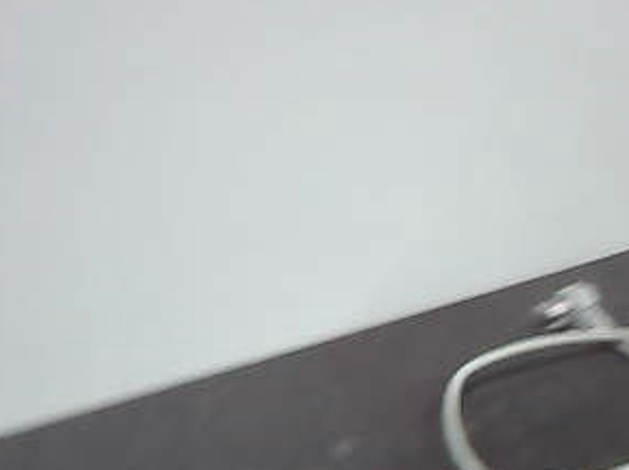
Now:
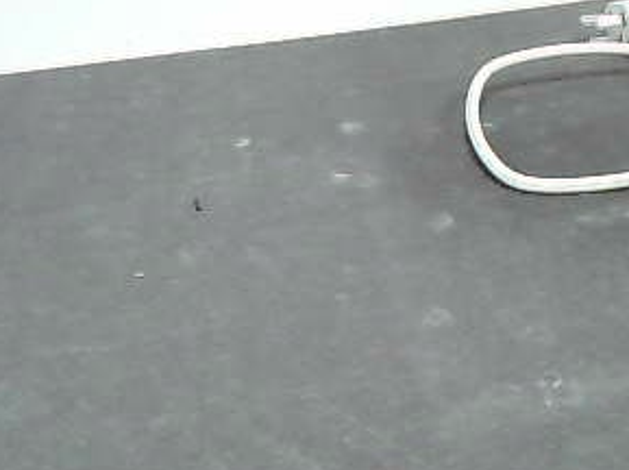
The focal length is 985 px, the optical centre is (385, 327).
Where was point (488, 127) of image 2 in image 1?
[471, 431]
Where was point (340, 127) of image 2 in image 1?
[332, 451]
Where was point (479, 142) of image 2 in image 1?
[465, 454]
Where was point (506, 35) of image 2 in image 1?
[473, 328]
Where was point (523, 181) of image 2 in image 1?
out of view
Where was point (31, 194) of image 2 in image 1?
out of view
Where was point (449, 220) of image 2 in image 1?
out of view
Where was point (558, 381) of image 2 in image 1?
out of view
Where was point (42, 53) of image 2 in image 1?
[47, 405]
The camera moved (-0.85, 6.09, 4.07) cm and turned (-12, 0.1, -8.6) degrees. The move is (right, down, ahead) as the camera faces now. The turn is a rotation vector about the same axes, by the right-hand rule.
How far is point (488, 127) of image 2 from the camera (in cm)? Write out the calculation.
Same point in image 1: (471, 431)
Lens distortion: small
Without the rotation = (471, 431) rotated by (12, -0.1, 8.6) degrees = (468, 236)
Disparity in y = 236 − 127 = 109 px
Pixels from centre = 236 − 327 = -91 px
Depth = (focal length × move down − pixels from centre × move ahead) ÷ disparity = (985 × 6.09 − (-91) × 4.07) ÷ 109 = (5998.65 − (-370.37)) ÷ 109 = 6369.02 ÷ 109 = 58.4 cm
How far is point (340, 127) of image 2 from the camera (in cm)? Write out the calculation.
Same point in image 1: (332, 451)
Lens distortion: small
Without the rotation = (332, 451) rotated by (12, -0.1, 8.6) degrees = (328, 235)
Disparity in y = 235 − 127 = 108 px
Pixels from centre = 235 − 327 = -92 px
Depth = (focal length × move down − pixels from centre × move ahead) ÷ disparity = (985 × 6.09 − (-92) × 4.07) ÷ 108 = (5998.65 − (-374.44)) ÷ 108 = 6373.09 ÷ 108 = 59.0 cm
